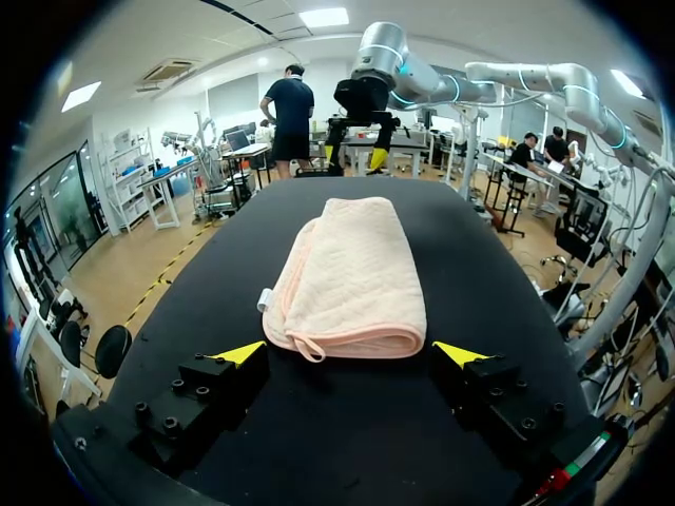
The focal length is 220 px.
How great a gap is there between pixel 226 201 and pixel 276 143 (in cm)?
92.4

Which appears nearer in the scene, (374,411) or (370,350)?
(374,411)

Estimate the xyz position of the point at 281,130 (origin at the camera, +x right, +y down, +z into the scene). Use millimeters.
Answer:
(-604, -1216, 1757)

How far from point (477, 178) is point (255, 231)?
412.3 cm

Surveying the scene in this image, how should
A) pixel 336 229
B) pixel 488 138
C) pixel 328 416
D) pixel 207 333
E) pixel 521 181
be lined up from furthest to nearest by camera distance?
pixel 488 138
pixel 521 181
pixel 336 229
pixel 207 333
pixel 328 416

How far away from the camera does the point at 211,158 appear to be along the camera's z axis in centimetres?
224.6

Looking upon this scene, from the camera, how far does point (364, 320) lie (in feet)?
0.754

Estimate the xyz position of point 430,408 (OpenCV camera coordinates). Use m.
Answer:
(0.084, 0.146, 0.175)

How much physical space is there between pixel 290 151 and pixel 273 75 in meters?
3.540

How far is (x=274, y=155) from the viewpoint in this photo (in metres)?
1.898

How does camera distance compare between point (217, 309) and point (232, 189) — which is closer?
point (217, 309)

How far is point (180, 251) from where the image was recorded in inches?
71.00

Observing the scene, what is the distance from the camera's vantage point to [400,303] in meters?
0.248

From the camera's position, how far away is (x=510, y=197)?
169.8 cm

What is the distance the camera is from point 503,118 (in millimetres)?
3174

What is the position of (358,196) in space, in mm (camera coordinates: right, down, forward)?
(33, -180, 605)

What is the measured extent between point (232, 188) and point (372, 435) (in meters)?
2.615

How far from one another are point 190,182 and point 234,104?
211.9cm

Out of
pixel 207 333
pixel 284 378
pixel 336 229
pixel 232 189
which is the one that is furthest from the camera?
pixel 232 189

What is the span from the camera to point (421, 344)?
8.59 inches

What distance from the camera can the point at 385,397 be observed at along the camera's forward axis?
0.190 meters

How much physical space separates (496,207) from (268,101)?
2.807 m

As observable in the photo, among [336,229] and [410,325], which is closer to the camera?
[410,325]
